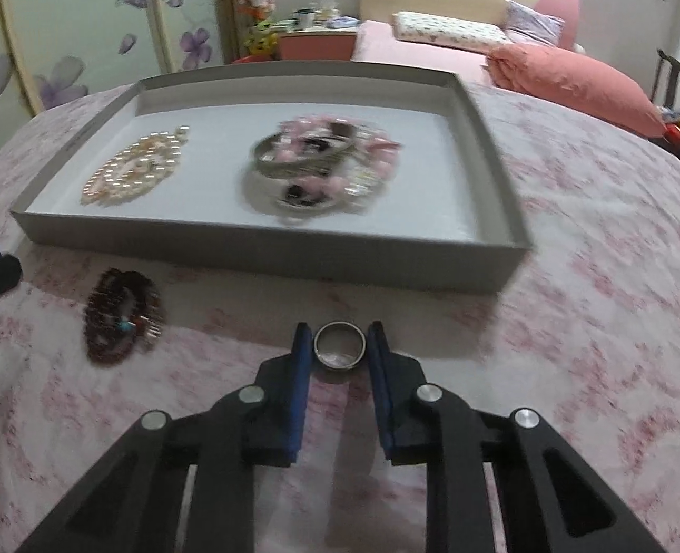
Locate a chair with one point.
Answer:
(672,69)

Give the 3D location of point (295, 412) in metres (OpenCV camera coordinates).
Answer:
(-0.011, 0.035, 0.077)

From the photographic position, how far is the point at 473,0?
1324 mm

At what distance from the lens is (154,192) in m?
0.189

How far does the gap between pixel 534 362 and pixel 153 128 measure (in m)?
0.340

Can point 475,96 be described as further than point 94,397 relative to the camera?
Yes

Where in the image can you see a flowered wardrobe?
(26, 42)

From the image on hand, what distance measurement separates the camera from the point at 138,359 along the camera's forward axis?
0.124 m

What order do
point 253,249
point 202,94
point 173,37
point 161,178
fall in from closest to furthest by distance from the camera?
point 253,249 < point 161,178 < point 202,94 < point 173,37

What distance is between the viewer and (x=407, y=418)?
75mm

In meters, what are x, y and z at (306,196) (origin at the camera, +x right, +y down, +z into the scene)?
(-0.018, -0.043, 0.172)

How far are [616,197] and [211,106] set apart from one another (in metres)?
0.376

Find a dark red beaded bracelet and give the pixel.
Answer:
(123, 315)

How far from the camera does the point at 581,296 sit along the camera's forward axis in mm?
141

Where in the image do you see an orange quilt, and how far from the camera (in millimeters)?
(567, 84), 738 millimeters

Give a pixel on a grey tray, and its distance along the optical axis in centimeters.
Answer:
[257,247], 13.1 centimeters

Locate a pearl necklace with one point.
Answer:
[135, 168]

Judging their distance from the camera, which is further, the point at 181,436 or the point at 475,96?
the point at 475,96

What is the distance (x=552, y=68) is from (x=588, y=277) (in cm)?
108.3

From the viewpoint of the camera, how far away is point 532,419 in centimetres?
6.4

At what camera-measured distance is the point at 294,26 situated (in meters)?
1.499

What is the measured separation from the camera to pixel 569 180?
7.92 inches

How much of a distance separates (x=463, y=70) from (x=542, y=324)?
1392 millimetres
